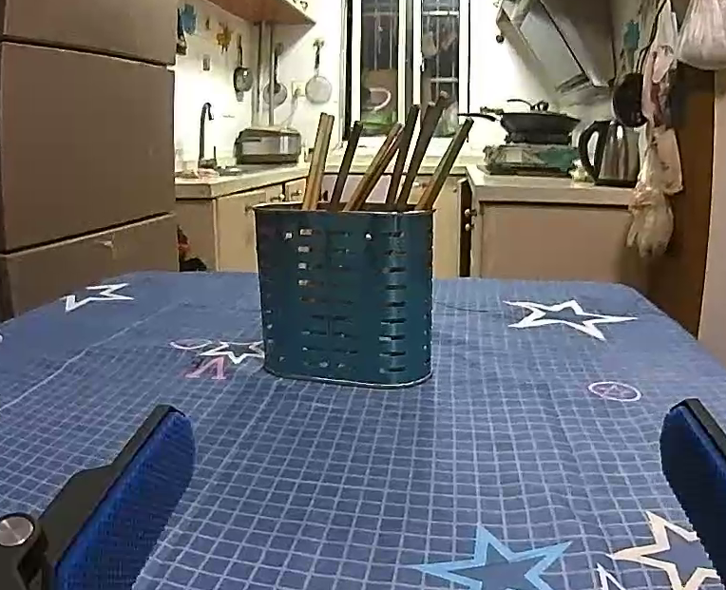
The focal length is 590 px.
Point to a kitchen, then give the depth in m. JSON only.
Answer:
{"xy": [418, 46], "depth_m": 3.440}

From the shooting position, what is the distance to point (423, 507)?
0.997ft

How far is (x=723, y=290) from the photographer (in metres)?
1.298

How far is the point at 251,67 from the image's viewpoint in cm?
329.8

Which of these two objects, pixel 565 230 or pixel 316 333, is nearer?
pixel 316 333

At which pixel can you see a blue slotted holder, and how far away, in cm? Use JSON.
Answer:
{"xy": [344, 293], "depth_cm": 45.8}

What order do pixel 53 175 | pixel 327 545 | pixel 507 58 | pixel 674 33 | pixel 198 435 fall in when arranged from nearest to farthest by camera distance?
pixel 327 545, pixel 198 435, pixel 53 175, pixel 674 33, pixel 507 58

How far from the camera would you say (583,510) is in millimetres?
285

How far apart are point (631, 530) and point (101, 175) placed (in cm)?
109.4

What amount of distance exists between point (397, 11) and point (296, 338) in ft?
11.244

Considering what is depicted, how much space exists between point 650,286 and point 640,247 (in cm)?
22.7

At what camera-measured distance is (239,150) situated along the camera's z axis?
10.535 feet

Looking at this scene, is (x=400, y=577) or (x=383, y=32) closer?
(x=400, y=577)

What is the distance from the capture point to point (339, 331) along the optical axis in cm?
46.9

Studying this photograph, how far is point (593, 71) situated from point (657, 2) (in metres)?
0.672

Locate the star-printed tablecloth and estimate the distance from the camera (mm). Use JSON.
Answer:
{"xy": [333, 540], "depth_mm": 279}

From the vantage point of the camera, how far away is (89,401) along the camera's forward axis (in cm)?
42.9

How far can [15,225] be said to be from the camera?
0.855 meters

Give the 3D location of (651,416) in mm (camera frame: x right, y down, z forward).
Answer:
(204, 92, 379)

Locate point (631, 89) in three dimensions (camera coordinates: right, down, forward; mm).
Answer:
(702, -533, 1355)
